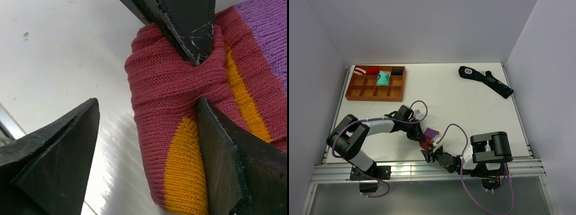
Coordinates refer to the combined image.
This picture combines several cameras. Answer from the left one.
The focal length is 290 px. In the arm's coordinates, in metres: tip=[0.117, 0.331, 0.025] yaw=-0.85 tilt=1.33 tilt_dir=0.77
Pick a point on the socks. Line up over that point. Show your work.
Socks: at (262, 73)
Spot straight below the gripper: (147, 107)
Offset right in the image ≈ 0.060 m
Offset up in the image ≈ 0.015 m
Image right, in the arm's axes = (cos(yaw), sin(yaw)) = (cos(-0.85), sin(-0.85)) = (0.660, -0.751)
Image up, in the arm's axes = (-sin(yaw), cos(yaw)) = (0.751, 0.660)
Move = offset right × image right + offset up × image up = 0.060 × (0.660, -0.751) + 0.015 × (0.751, 0.660) = (0.051, -0.035) m
Goal = tip + move = (0.117, 0.331) + (0.051, -0.035) = (0.168, 0.296) m
Distance to move = √(0.051² + (-0.035)²) = 0.062 m
Already lined up (within 0.02 m)? 0.062 ≥ 0.02, so no
